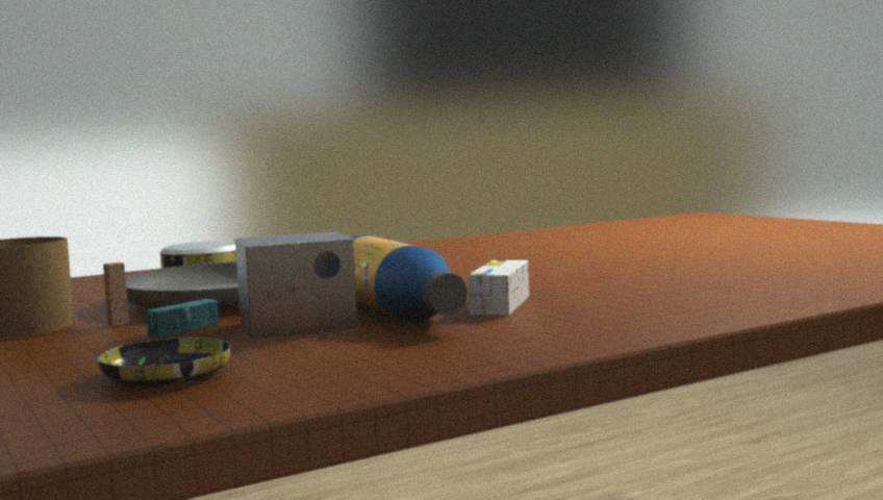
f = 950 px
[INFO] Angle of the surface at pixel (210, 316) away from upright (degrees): 0°
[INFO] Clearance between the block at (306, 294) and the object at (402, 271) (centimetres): 1.1 centimetres
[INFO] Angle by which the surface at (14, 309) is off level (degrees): 88°
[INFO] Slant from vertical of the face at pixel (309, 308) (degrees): 0°
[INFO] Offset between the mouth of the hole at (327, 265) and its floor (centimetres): 3.2 centimetres
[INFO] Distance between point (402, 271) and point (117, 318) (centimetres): 23.7 centimetres
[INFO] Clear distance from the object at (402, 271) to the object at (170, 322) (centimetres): 10.5 centimetres
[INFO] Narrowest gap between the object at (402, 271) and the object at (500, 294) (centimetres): 1.5 centimetres
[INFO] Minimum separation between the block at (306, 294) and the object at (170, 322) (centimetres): 1.6 centimetres
